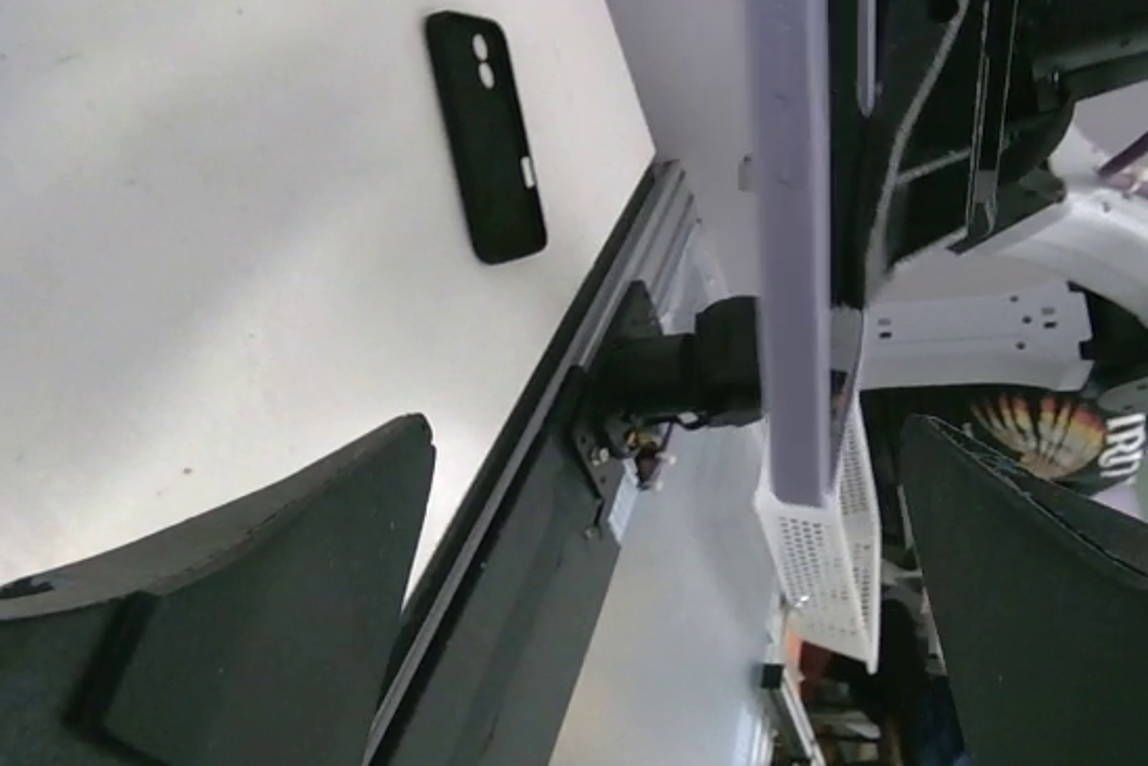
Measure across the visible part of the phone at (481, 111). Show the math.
Real size ≈ 15.0 cm
Opposite edges: (460, 12), (514, 259)
Size in the image = √((514 - 460)² + (259 - 12)²) = 253 px
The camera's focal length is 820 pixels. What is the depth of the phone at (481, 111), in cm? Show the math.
Distance from the camera = focal length × real size / size in the image = 820 × 15.0 / 253 = 48.6 cm
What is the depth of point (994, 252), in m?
0.40
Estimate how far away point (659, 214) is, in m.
0.78
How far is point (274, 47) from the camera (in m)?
0.36
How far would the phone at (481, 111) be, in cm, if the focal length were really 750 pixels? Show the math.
Distance from the camera = focal length × real size / size in the image = 750 × 15.0 / 253 = 44.5 cm
